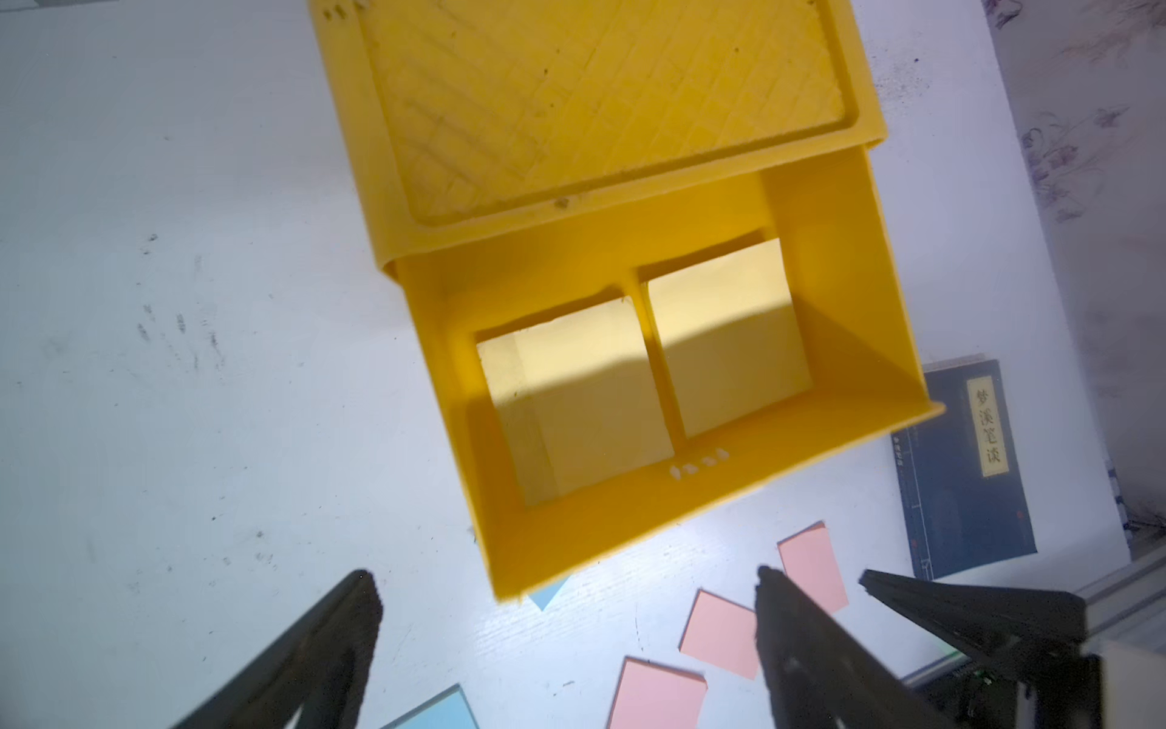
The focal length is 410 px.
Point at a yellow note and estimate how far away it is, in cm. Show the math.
Position in the image: (722, 305)
Opposite edges: (710, 260), (753, 411)
Size in the image = √((753 - 710)² + (411 - 260)²) = 157 px
Real size ≈ 7.6 cm
Distance = focal length × real size / size in the image = 410 × 7.6 / 157 = 19.8 cm
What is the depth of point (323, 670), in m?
0.075
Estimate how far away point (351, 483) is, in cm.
32.2
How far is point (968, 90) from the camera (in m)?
0.441
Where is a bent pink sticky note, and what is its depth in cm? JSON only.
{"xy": [718, 641], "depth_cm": 36.6}
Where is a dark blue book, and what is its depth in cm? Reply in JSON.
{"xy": [965, 507], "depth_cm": 40.5}
